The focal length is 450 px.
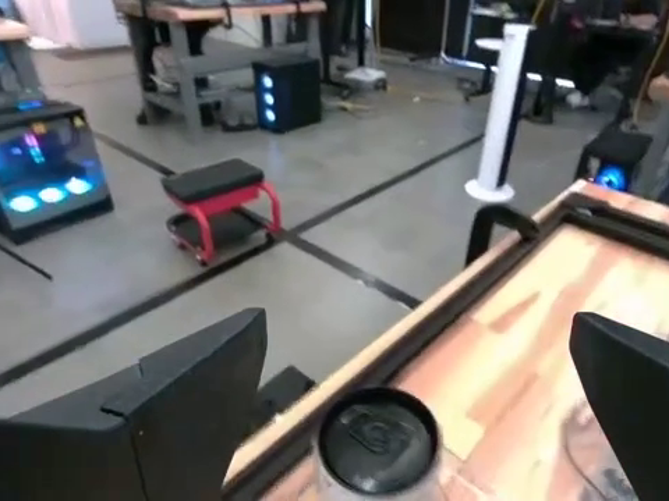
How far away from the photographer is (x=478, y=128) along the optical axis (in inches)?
143.44

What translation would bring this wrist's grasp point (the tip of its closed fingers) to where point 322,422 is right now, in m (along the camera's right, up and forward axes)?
(-0.026, -0.057, 0.095)

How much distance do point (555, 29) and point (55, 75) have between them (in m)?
4.816

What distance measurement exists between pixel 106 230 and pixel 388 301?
4.753 feet

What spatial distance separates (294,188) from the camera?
269.9 cm

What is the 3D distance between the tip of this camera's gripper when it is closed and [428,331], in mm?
374

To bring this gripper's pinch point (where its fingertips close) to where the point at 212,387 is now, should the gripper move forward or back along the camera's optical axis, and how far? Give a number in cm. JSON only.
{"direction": "back", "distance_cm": 2.6}

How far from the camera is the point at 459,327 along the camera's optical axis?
48.5 centimetres

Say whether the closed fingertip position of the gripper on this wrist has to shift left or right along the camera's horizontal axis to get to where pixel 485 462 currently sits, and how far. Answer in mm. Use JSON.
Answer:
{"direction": "right", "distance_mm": 101}

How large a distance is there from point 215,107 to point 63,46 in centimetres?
305.7

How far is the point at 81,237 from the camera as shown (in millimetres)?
2276

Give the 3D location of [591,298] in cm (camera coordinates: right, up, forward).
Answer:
(31.4, -5.9, 51.9)

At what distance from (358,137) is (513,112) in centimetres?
132.7

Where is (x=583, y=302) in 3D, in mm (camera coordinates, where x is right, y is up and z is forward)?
(300, -63, 514)

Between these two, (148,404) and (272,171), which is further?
(272,171)

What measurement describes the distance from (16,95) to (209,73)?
3.981 feet

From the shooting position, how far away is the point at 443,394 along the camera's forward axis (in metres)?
0.410

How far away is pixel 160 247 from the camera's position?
7.176 ft

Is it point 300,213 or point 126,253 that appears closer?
point 126,253

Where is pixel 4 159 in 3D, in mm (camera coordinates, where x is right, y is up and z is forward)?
(-1415, 394, 2094)

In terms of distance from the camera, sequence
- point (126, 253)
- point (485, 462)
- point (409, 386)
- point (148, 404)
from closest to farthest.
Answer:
1. point (148, 404)
2. point (485, 462)
3. point (409, 386)
4. point (126, 253)

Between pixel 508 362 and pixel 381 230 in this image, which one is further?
pixel 381 230

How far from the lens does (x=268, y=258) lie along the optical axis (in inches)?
83.11

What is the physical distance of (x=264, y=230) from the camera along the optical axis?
223.9 centimetres

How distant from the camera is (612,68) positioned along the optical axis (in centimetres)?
383.0

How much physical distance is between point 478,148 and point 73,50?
5.049 m

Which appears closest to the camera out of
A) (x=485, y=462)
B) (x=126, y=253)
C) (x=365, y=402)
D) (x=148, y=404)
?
(x=148, y=404)
